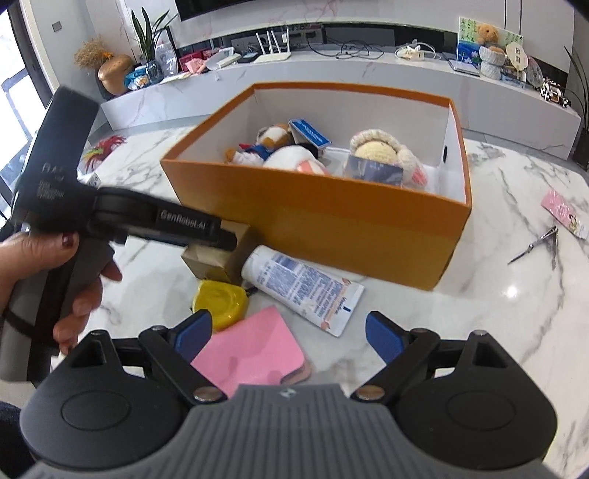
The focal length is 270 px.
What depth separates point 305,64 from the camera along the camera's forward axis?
1.139 metres

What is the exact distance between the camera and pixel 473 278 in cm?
24.2

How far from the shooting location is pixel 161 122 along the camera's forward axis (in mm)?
1662

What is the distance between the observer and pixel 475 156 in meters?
0.361

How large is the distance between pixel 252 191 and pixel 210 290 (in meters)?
0.102

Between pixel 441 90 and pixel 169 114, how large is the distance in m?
1.660

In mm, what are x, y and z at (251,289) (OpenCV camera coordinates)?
(-41, 39, 270)

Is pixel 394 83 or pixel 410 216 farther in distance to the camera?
pixel 394 83

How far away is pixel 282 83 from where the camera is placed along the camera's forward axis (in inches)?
13.36

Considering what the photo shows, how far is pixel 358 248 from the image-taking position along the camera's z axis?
23.7 cm

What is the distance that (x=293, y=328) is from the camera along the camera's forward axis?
0.243 m

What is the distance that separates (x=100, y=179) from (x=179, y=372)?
61.8cm

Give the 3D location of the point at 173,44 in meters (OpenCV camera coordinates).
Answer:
(-0.806, -1.385, 1.354)

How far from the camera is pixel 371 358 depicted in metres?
0.215

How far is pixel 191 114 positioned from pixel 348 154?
5.164 feet

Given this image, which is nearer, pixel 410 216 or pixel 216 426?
pixel 216 426

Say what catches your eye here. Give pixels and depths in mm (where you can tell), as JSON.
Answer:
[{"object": "small gold box", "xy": [206, 261], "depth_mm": 252}, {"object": "yellow round case", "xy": [218, 300], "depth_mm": 249}, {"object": "red feather toy", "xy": [101, 146], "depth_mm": 605}, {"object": "pink notepad", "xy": [250, 349], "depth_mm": 214}, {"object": "pink packet", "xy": [563, 212]}, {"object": "white tube", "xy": [302, 287], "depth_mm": 247}]

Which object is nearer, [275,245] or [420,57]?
[275,245]
